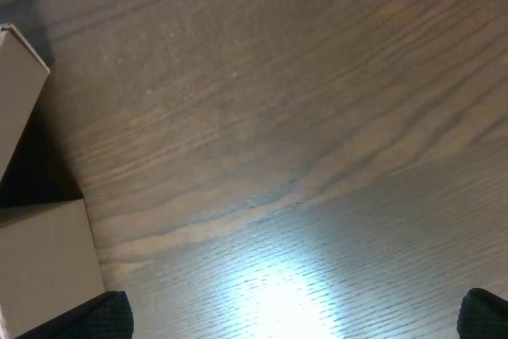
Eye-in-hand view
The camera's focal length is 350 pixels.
<question>What side-to-side motion aligns the claw with the small brown cardboard container at pixel (x=33, y=250)?
a) left by 0.179 m
b) right by 0.179 m</question>
<answer>a</answer>
<question>Tell me whether the jaws would still fall short of the small brown cardboard container at pixel (x=33, y=250) once pushed 0.24 m along their axis.
a) No
b) Yes</question>
<answer>a</answer>
